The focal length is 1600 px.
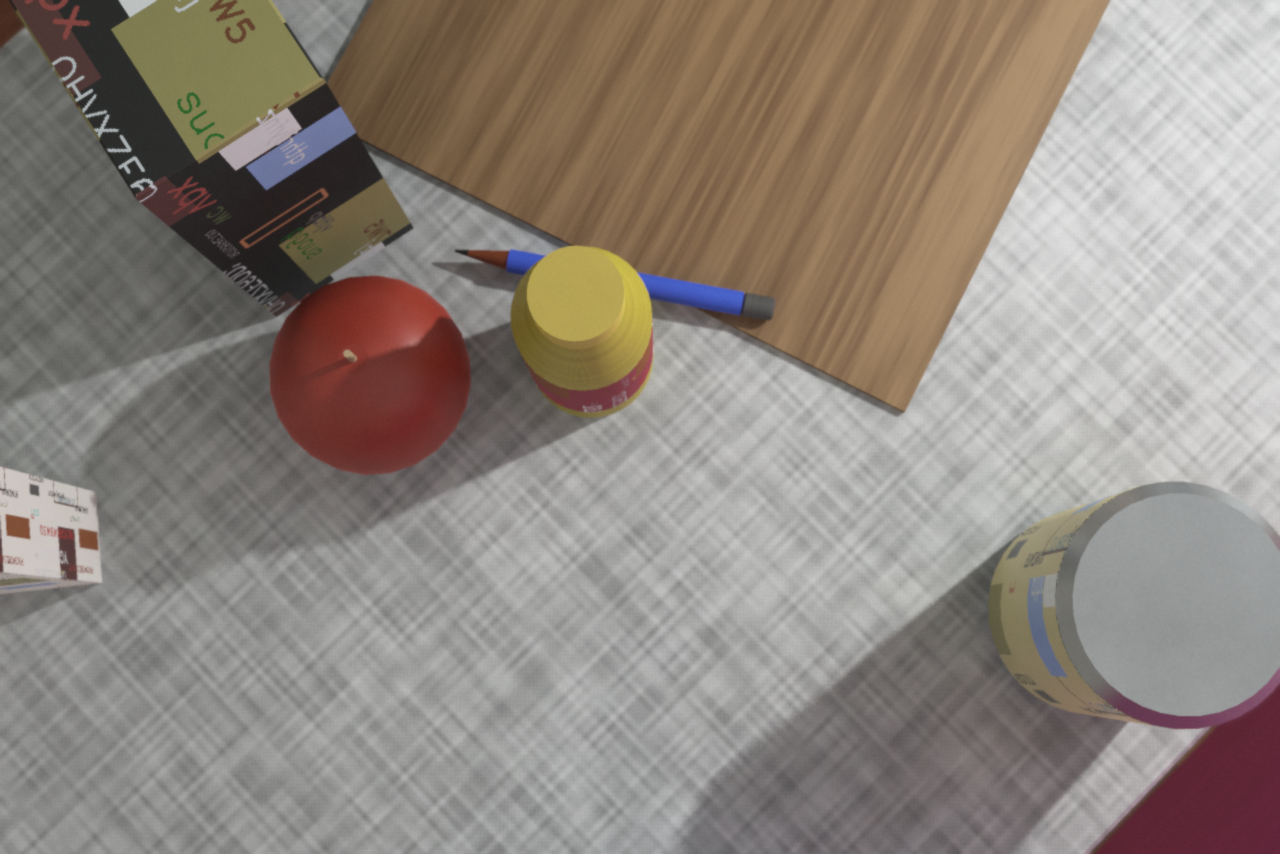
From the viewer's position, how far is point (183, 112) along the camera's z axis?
445 mm

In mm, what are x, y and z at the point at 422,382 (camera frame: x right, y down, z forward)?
(-73, -15, 541)

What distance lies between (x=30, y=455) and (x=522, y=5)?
252 millimetres

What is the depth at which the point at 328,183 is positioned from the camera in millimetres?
516

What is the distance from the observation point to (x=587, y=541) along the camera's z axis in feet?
1.939

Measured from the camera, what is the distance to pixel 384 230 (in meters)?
0.589

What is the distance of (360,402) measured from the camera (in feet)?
1.756

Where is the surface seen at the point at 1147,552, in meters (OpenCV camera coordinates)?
(0.152, 0.037, 0.478)

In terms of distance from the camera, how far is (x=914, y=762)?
57.9 centimetres

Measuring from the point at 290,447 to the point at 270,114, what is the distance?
0.181 metres

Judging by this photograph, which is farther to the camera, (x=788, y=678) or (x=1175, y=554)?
(x=788, y=678)

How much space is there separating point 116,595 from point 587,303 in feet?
0.743

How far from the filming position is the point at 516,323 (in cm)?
52.0

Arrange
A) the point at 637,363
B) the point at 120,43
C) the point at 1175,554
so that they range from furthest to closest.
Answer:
the point at 637,363 → the point at 1175,554 → the point at 120,43

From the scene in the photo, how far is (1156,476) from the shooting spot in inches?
23.27

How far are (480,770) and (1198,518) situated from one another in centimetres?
26.5

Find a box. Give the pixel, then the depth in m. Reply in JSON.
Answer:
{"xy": [224, 135], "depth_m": 0.444}

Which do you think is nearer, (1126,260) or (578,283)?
(578,283)
